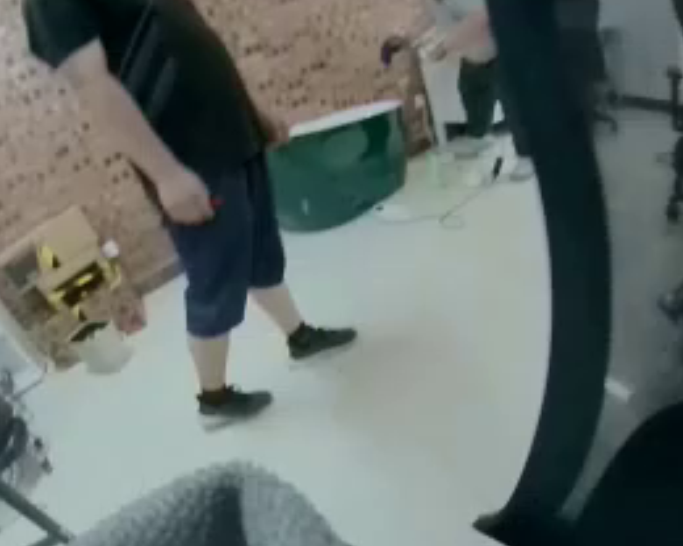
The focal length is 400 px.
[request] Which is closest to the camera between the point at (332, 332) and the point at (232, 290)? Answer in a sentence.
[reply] The point at (232, 290) is nearer the lens.
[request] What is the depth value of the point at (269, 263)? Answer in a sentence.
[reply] It's roughly 1.26m from the lens.
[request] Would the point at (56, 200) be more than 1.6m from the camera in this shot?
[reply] Yes
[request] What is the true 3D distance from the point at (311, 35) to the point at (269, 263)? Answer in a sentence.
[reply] That's roughly 2.12m.
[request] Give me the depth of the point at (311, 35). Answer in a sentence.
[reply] It's roughly 2.69m from the lens.
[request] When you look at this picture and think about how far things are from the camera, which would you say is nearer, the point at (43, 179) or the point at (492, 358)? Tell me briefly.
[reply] Closer: the point at (492, 358)
